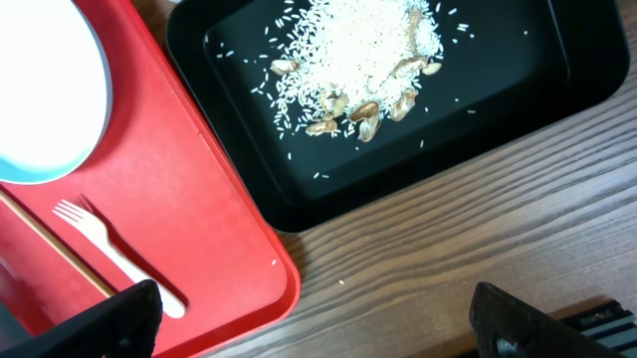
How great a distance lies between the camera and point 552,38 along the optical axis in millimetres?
239

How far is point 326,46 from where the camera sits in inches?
9.92

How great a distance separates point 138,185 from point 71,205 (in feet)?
0.24

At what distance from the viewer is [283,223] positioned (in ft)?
0.89

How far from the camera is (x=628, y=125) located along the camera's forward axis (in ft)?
0.82

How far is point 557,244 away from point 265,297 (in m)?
0.27

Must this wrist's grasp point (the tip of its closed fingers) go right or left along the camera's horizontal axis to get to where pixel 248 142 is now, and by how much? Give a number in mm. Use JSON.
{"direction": "left", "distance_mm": 57}

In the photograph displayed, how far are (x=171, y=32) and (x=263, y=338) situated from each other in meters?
0.30

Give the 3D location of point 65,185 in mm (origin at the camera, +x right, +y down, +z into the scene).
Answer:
(-241, 7, 309)

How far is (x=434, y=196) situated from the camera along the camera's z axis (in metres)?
0.28

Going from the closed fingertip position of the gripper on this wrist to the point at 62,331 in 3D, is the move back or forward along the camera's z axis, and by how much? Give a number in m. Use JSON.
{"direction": "back", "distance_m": 0.032}

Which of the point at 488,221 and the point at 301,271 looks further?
the point at 301,271

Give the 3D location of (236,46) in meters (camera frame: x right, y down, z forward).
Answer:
(-0.064, -0.107, 0.260)

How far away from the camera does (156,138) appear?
288 millimetres

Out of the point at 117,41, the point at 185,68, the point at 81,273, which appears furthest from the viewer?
the point at 81,273

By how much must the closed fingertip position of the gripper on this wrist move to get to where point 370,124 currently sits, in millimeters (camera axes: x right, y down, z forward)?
(45, -78, 169)

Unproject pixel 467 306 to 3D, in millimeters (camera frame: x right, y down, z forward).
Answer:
(145, 123, 306)

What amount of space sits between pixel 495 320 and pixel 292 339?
29.2 cm

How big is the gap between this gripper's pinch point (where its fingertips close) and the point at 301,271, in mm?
224

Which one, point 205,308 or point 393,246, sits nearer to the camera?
point 393,246

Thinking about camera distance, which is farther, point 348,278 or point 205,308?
point 205,308

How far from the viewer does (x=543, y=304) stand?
0.977ft

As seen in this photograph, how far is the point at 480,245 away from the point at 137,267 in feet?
1.08

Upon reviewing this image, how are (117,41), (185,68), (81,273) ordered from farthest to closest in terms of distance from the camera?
1. (81,273)
2. (117,41)
3. (185,68)

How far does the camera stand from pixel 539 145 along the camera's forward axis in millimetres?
261

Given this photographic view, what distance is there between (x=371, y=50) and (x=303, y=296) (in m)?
0.23

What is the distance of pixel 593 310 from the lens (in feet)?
0.96
